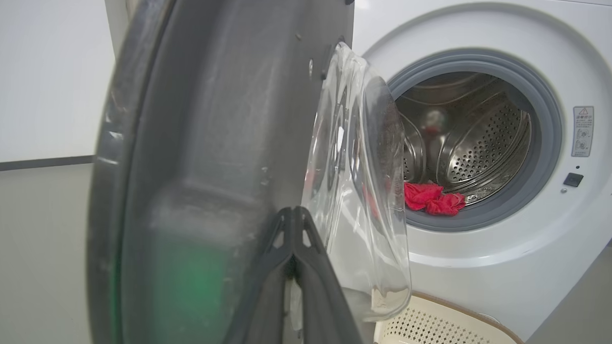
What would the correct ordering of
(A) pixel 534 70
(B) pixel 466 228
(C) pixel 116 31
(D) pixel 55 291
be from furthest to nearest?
(C) pixel 116 31 → (D) pixel 55 291 → (B) pixel 466 228 → (A) pixel 534 70

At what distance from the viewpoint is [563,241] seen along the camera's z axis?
1.385ft

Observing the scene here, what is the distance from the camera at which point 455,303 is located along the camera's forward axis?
542mm

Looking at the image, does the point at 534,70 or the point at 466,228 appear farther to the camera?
the point at 466,228

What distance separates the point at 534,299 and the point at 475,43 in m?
0.51

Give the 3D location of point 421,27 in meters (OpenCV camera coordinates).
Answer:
(0.186, -0.233, 0.413)

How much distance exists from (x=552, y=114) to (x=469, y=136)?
0.38 meters

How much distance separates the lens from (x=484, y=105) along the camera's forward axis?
0.70 metres

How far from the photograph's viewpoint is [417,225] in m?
0.53

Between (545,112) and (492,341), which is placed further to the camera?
(492,341)

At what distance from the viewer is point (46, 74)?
4.029ft

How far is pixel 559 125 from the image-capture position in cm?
38.4

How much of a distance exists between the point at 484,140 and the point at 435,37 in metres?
0.47

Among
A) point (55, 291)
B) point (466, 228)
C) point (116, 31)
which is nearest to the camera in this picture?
point (466, 228)

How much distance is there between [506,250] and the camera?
1.564 feet

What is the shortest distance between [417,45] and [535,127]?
236 mm

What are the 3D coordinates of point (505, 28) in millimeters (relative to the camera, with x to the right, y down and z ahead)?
(297, -215, 373)

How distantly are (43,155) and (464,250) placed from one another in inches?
80.56

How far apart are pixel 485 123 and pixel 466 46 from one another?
0.41 meters

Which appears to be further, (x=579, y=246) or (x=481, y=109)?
(x=481, y=109)

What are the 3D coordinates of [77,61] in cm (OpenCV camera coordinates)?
(-118.9, -57.8, 125.8)

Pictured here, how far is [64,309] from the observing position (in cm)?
55.8

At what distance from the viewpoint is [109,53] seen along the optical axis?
50.30 inches
